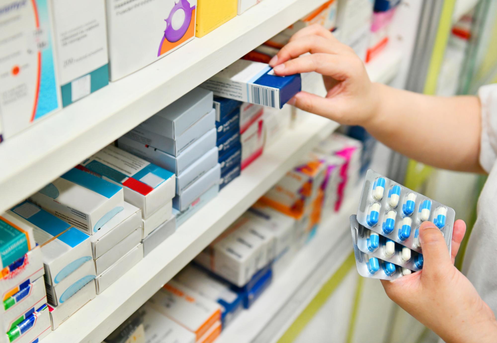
Question: Longest side of the blister pack @ (400, 211) — how long? A rough figure will do.
Answer: Probably 9 cm.

